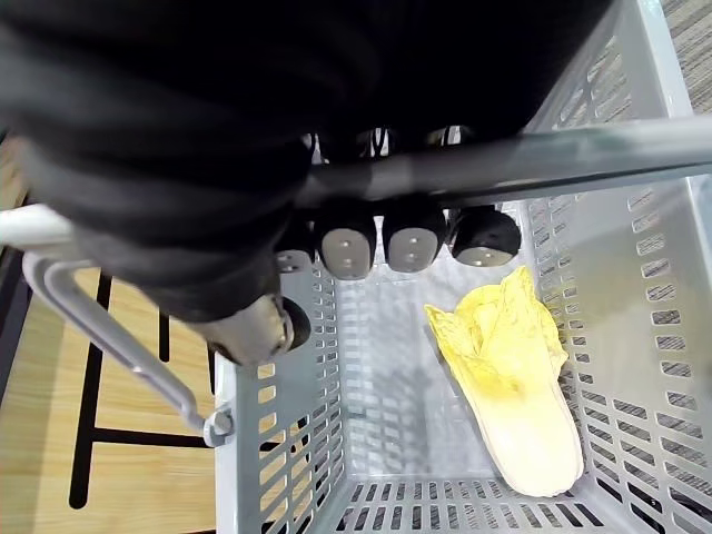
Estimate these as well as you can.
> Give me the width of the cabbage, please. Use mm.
74
